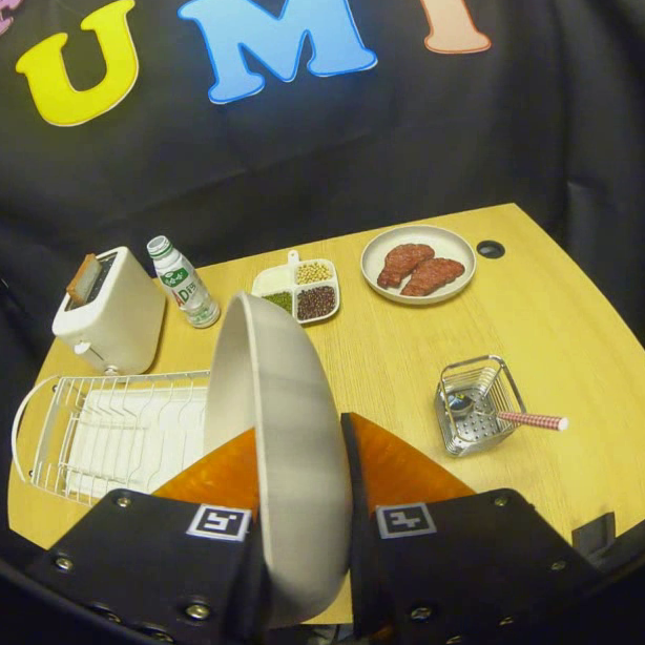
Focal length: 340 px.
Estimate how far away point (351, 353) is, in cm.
50.9
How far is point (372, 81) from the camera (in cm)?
58.7
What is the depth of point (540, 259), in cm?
56.7
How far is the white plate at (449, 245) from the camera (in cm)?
63.5
